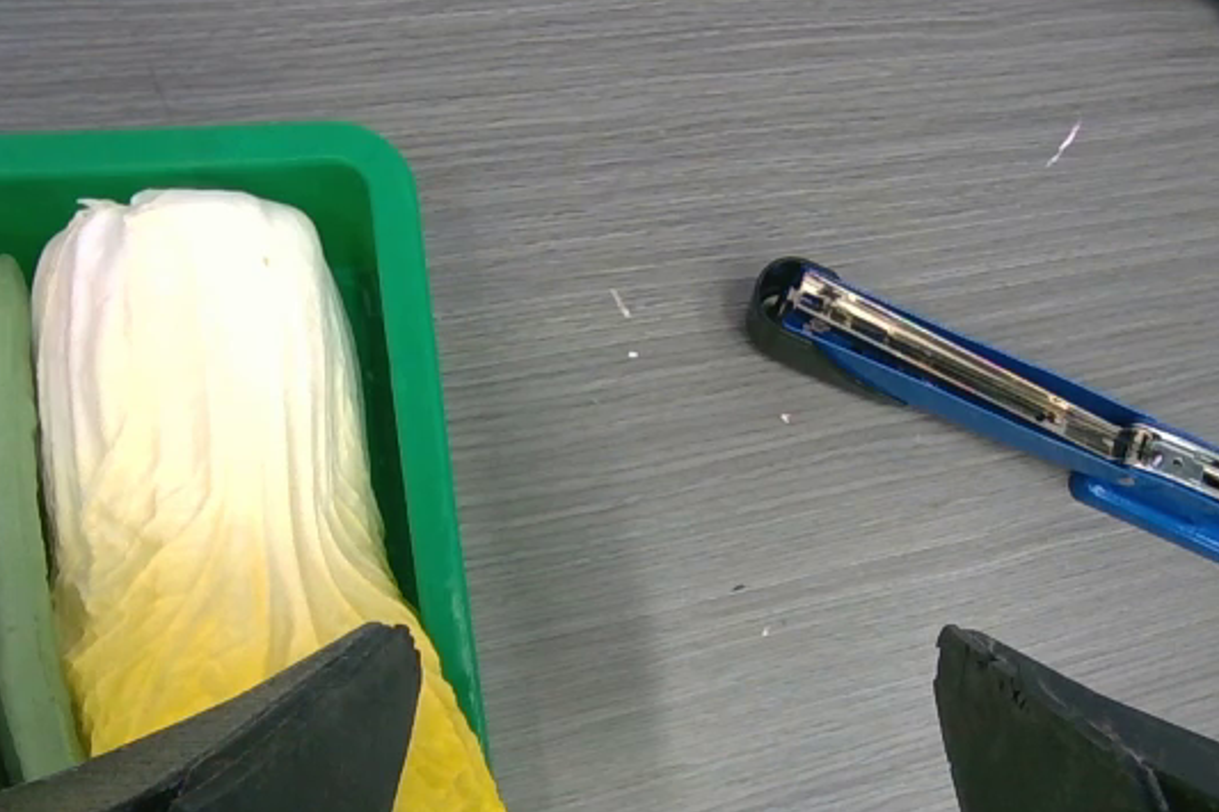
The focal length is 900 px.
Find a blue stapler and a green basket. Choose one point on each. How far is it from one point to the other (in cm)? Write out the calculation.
Blue stapler: at (1140, 470), depth: about 30.7 cm
Green basket: at (21, 184), depth: about 20.7 cm
Offset in the image plane: about 31.6 cm
Depth offset = 30.7 - 20.7 = 10.0 cm
Distance = sqrt(offset in the image plane^2 + depth offset^2) = sqrt(31.6^2 + 10.0^2) = 33.1 cm
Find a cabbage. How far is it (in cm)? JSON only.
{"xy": [216, 520], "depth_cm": 19.2}
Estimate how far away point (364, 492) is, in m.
0.224
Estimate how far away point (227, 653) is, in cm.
17.9
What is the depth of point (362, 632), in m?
0.137
